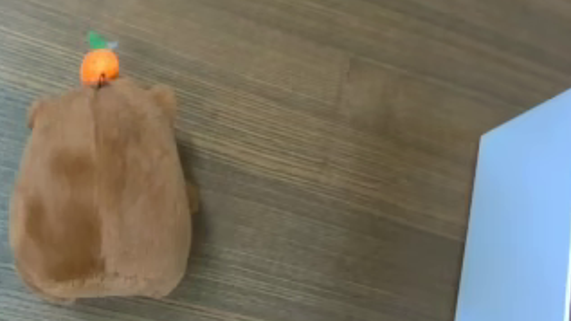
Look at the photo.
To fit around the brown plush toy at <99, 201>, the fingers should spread 73 millimetres.
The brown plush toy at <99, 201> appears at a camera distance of 251 millimetres.
